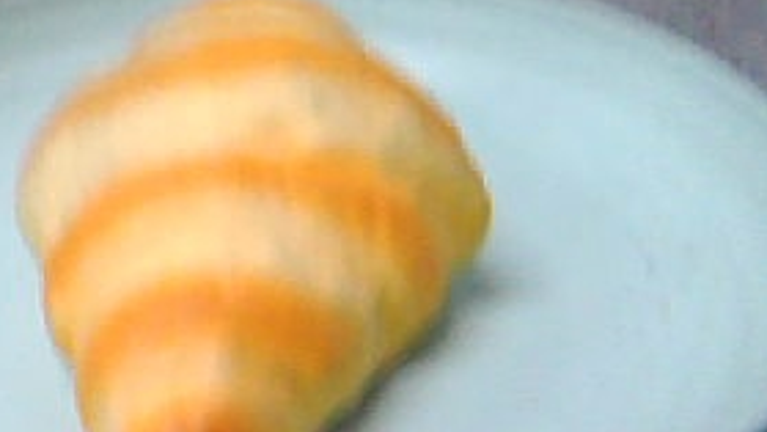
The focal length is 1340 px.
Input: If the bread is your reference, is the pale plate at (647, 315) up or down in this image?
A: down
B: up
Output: A
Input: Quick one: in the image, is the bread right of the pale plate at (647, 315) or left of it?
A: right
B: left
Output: B
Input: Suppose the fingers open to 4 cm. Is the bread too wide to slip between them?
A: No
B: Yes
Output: B
